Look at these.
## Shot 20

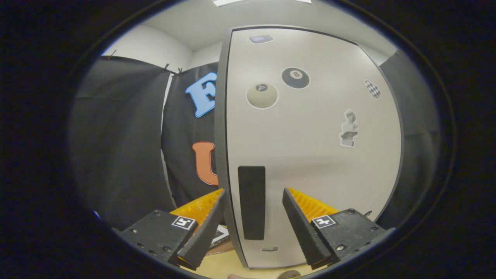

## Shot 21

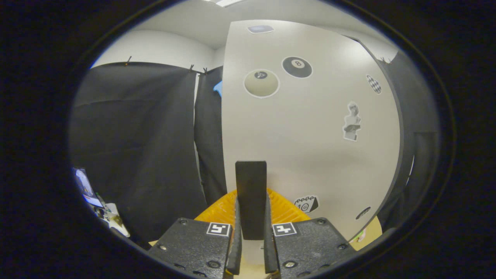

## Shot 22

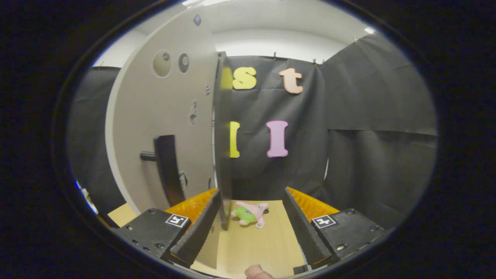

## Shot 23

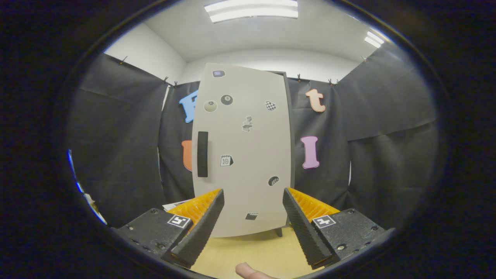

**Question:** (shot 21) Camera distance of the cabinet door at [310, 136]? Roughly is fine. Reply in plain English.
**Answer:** 17 cm, roughly.

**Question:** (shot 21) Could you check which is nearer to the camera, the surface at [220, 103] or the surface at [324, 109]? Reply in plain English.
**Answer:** Pretty sure it's the surface at [324, 109].

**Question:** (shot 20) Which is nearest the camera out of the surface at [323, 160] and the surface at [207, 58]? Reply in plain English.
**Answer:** The surface at [323, 160] is closest.

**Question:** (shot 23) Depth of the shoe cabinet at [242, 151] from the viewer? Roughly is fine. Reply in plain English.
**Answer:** It's about 41 cm away.

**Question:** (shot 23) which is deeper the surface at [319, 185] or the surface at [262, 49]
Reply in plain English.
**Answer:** It would be the surface at [262, 49].

